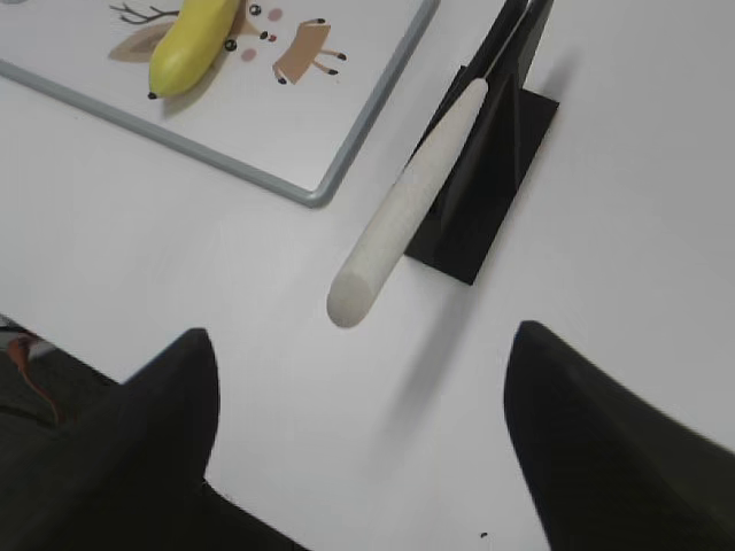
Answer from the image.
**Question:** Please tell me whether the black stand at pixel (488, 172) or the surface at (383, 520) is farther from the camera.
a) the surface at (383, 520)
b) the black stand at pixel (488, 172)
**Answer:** b) the black stand at pixel (488, 172)

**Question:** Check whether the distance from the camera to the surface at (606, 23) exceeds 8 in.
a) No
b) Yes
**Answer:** b) Yes

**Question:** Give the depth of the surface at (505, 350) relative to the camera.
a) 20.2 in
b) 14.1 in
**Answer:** b) 14.1 in

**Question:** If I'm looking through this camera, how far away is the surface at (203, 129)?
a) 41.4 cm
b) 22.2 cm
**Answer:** a) 41.4 cm

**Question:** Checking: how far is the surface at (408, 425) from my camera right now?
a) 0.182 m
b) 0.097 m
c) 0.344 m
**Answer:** c) 0.344 m

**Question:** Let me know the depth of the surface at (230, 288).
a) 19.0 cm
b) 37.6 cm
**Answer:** b) 37.6 cm

